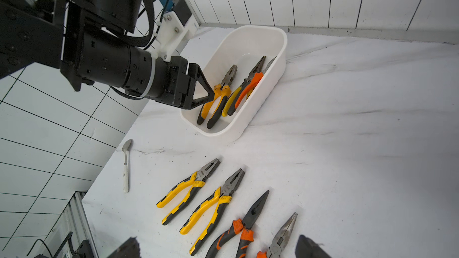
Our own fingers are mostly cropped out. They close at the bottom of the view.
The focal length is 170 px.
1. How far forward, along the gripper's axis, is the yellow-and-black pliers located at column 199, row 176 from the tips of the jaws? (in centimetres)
24.0
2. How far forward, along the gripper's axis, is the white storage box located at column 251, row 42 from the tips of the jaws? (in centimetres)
40.9
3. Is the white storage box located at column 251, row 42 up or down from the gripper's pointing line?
up
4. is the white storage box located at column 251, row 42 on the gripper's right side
yes
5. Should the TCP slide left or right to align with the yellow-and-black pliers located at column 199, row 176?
left
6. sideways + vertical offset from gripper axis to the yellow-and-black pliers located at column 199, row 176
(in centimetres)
left: 4.3, down: 12.1
